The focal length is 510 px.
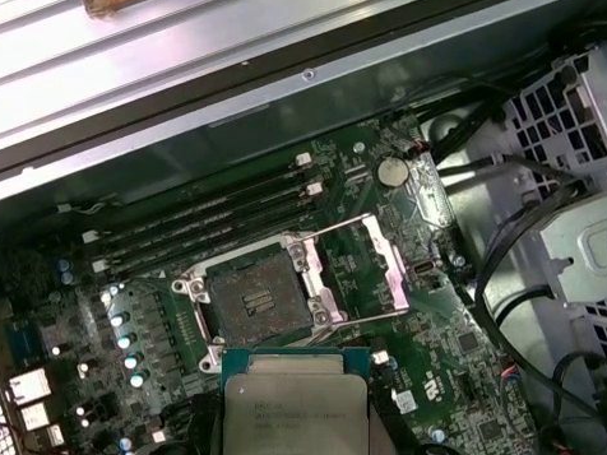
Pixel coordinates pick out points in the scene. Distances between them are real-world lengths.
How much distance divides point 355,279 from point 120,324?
0.517ft

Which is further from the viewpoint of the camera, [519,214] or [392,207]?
[392,207]

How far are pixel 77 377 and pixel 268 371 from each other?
0.743ft

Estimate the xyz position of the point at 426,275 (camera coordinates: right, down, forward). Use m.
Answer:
(0.081, 0.032, 0.344)

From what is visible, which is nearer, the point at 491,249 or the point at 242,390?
the point at 242,390

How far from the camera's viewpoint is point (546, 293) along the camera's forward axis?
356 millimetres

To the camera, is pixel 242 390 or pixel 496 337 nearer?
pixel 242 390

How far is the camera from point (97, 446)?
0.323m

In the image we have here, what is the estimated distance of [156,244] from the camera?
333 mm

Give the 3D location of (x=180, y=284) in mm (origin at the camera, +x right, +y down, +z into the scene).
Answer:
(-82, 38, 333)

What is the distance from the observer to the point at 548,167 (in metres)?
0.330

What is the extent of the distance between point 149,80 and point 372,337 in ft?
0.767

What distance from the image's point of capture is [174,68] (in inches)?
13.80

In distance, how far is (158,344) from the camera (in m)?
0.325

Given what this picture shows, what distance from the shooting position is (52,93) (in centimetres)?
34.4

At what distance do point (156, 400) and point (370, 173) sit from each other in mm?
208

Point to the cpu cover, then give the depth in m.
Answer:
[365, 267], 0.343 m

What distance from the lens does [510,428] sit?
13.51 inches
